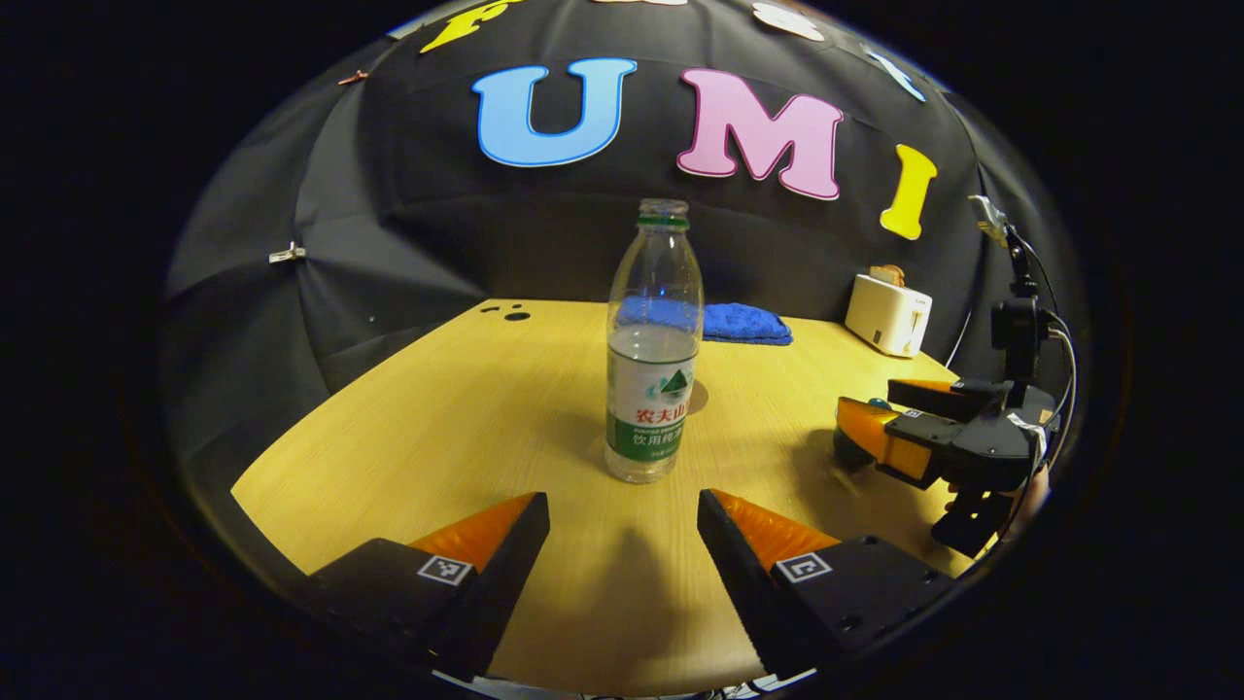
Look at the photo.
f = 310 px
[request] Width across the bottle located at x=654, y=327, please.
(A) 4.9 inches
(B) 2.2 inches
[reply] (B) 2.2 inches
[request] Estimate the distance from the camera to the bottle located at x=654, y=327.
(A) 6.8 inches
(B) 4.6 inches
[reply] (A) 6.8 inches
